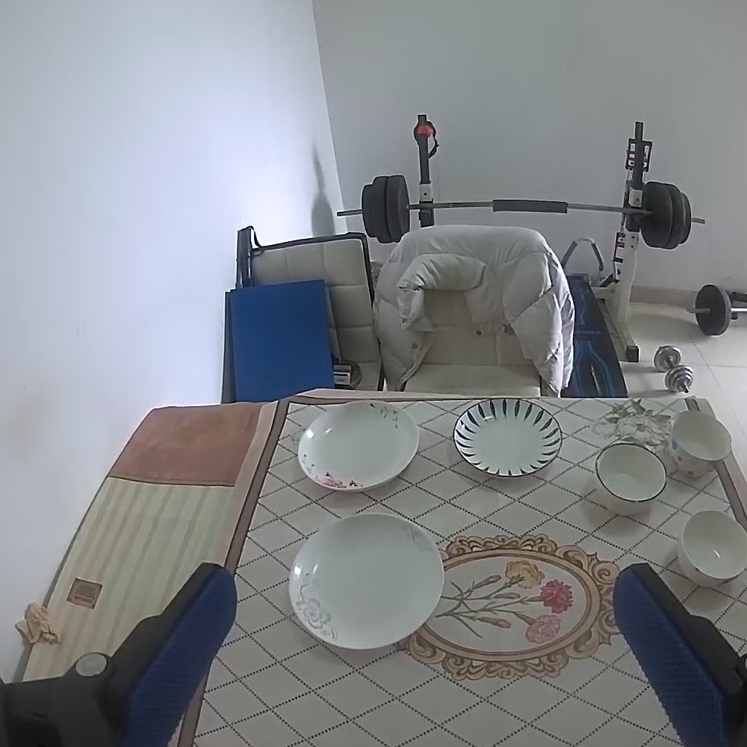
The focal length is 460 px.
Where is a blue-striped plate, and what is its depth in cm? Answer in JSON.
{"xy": [504, 437], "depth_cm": 76.3}
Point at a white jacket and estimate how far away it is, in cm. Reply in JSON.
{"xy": [509, 277], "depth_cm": 118.7}
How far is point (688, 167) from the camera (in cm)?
179.9
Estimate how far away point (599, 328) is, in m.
1.89
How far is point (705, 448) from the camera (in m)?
0.69
